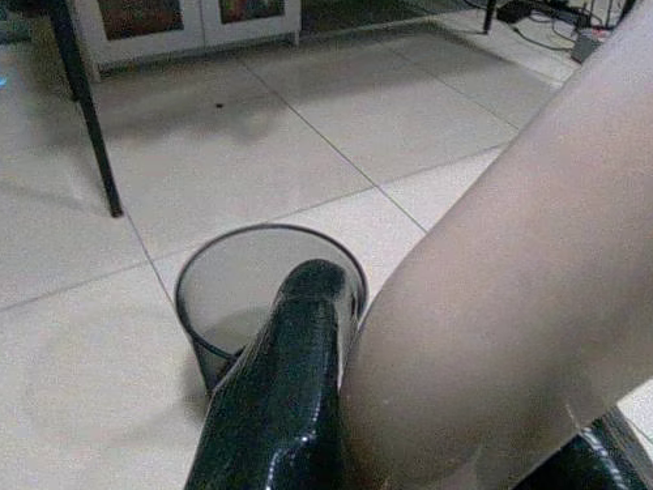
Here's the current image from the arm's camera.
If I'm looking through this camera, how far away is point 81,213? 107.2 cm
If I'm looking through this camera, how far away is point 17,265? 96.9 cm
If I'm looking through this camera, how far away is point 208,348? 63.0 cm
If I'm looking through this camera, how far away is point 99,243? 101.2 cm
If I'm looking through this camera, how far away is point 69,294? 92.4 cm
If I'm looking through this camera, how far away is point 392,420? 5.9 cm
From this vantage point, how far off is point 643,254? 6.4 cm
